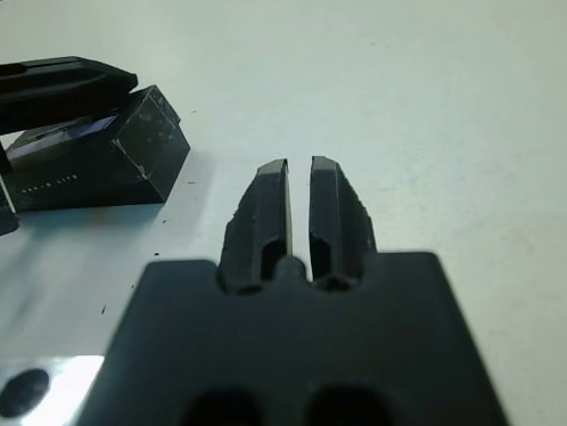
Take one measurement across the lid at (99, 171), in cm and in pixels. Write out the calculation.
Real size ≈ 5.0 cm
Edges: (81, 120), (112, 205)
Size in pixels = √((112 - 81)² + (205 - 120)²) = 90 px
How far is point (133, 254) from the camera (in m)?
0.169
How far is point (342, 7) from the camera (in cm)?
34.7
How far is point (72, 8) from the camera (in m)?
0.538
